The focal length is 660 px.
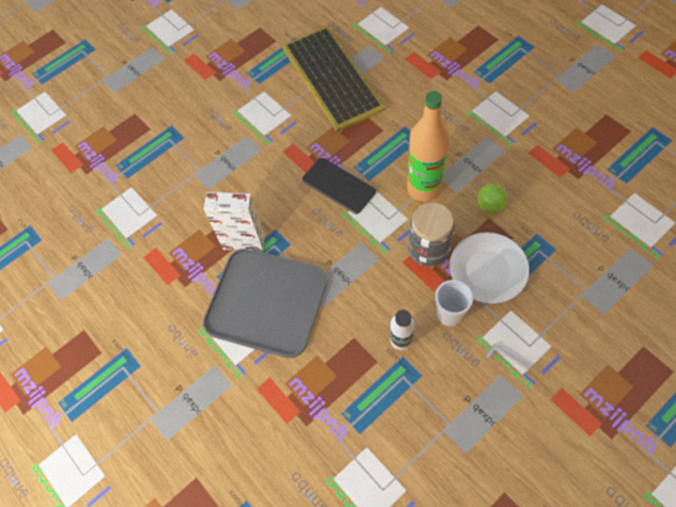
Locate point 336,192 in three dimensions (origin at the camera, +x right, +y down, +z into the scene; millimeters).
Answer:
(-3, -134, 1451)

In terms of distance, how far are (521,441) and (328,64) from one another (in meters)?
0.97

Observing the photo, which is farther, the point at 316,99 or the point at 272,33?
the point at 272,33

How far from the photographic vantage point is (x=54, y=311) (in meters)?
1.38

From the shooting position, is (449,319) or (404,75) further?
(404,75)

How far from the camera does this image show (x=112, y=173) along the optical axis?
152.2 cm

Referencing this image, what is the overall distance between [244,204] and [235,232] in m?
0.10

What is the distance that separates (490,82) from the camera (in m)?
1.57

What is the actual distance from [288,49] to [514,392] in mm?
979

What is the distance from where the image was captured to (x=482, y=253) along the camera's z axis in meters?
1.37

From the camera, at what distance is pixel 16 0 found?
1.80 m

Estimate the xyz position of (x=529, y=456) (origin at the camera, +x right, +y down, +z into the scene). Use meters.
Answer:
(0.345, 0.366, 1.187)

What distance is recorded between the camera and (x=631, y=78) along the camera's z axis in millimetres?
1550

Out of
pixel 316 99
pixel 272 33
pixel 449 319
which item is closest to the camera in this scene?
pixel 449 319

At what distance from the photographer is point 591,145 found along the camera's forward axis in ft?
4.83

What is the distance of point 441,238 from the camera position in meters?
1.26

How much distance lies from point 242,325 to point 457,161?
0.60 m

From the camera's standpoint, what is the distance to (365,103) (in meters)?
1.55

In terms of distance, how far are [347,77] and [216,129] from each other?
0.34m

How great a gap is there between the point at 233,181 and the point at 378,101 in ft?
1.28

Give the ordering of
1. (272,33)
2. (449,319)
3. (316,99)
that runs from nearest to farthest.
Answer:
(449,319)
(316,99)
(272,33)

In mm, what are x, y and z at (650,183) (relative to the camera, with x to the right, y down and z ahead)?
(675, -152, 1422)
